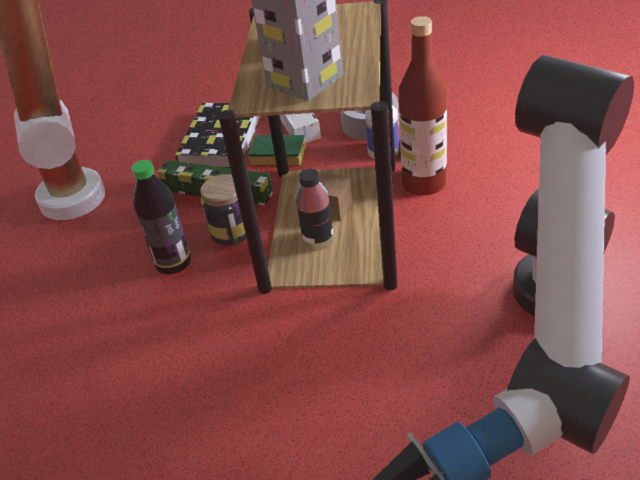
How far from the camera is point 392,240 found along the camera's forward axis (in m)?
1.072

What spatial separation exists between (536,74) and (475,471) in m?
0.433

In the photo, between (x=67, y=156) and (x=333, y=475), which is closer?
(x=333, y=475)

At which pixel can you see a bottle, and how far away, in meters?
(314, 211), 1.157 meters

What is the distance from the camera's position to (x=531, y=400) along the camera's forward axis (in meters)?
0.787

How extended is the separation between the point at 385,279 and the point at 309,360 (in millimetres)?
171

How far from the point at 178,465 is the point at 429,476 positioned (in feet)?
1.024

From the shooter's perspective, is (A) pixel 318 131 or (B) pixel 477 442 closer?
(B) pixel 477 442

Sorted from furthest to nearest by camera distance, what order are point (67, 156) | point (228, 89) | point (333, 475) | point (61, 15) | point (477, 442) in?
point (61, 15) → point (228, 89) → point (67, 156) → point (333, 475) → point (477, 442)

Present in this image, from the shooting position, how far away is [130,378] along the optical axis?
1066 millimetres

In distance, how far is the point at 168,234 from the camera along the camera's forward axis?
1164 mm

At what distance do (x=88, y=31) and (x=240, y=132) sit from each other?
709 mm

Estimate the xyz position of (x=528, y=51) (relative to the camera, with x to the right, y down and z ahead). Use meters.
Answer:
(0.442, -0.399, 1.608)

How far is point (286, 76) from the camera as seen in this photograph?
956 mm

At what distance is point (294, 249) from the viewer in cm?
122.0

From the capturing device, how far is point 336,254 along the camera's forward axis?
47.27 inches

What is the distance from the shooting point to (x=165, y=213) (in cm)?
114.0

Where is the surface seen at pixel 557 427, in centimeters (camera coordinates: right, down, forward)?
(24.5, 19.4, 78.4)
